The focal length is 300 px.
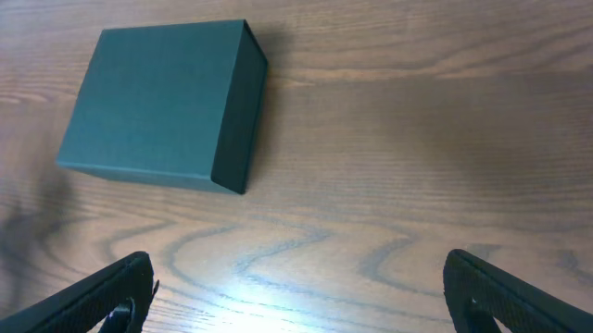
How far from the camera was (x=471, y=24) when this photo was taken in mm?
346

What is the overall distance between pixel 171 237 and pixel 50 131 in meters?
0.291

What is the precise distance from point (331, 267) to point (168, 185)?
0.722 ft

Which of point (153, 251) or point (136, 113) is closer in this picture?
point (136, 113)

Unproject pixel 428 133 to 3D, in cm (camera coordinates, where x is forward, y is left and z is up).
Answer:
(32.4, -14.6, 3.4)

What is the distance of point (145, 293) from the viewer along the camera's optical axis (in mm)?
93

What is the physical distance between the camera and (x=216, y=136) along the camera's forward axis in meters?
0.292

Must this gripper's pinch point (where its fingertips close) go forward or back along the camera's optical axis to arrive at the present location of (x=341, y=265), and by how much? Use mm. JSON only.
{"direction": "forward", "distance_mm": 215}

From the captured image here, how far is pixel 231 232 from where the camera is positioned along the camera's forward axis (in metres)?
0.349

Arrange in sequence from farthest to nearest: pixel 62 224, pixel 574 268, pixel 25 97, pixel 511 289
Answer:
pixel 25 97 → pixel 62 224 → pixel 574 268 → pixel 511 289

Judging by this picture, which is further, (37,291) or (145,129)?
(37,291)

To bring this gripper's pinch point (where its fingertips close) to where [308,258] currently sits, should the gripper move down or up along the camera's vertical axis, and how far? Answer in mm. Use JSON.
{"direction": "down", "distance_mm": 65}

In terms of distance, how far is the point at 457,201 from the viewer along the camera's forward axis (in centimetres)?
29.8

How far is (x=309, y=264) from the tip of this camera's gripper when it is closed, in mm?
234

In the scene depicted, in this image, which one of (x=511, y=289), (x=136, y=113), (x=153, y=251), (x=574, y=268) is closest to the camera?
(x=511, y=289)

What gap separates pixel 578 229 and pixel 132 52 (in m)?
0.492

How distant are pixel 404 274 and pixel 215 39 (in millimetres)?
313

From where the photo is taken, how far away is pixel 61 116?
47.1 cm

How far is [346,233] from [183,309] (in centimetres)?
20.3

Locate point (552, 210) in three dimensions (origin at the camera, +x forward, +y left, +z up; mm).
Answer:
(276, -240, -42)

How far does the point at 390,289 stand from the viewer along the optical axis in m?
0.292

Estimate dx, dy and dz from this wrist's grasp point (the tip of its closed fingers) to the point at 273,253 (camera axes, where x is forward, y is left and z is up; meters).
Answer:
(0.235, 0.022, -0.063)

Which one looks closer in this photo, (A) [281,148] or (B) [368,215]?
(B) [368,215]

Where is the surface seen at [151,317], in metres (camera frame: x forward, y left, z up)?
(0.345, 0.165, -0.177)

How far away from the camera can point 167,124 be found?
31.0 cm

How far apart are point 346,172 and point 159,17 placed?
1.292 ft

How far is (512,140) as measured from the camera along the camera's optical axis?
301 millimetres
